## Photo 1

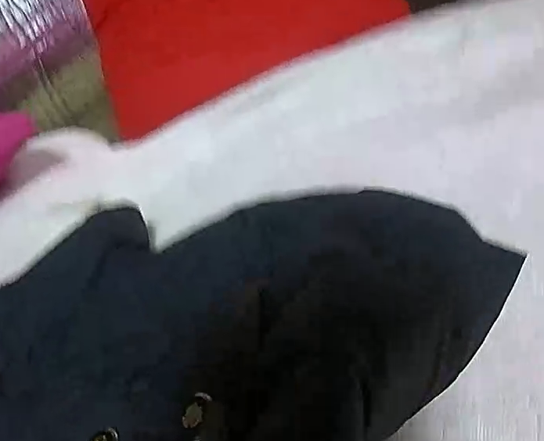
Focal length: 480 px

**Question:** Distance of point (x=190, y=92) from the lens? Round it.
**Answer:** 54cm

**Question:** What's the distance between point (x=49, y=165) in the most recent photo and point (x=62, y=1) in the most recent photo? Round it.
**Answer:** 40cm

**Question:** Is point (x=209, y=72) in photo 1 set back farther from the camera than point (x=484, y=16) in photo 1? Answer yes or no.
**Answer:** yes

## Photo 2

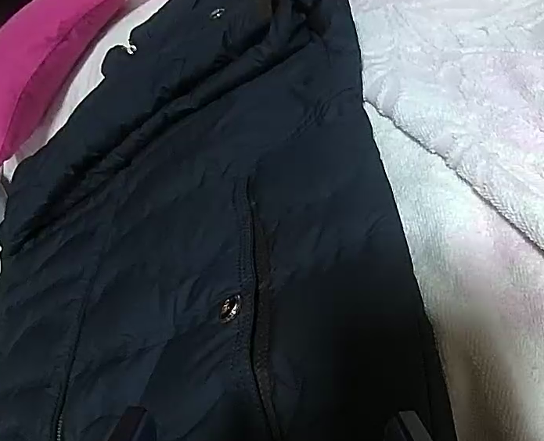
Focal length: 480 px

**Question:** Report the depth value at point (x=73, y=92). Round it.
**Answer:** 65cm

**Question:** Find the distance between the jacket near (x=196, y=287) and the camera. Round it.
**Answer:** 26cm

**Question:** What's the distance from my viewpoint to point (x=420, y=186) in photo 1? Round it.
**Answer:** 26cm

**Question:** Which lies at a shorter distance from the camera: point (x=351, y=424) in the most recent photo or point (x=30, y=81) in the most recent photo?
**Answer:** point (x=351, y=424) in the most recent photo

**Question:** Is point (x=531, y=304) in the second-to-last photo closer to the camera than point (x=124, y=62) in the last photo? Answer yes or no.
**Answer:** yes

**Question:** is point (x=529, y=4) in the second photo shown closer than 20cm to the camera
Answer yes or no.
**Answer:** no

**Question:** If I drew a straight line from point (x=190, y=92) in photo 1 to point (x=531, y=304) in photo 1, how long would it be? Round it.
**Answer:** 46cm

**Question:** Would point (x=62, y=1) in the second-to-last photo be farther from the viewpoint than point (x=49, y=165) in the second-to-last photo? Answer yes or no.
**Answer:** yes

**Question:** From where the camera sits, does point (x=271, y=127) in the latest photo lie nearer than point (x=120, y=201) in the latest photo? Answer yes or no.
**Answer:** yes

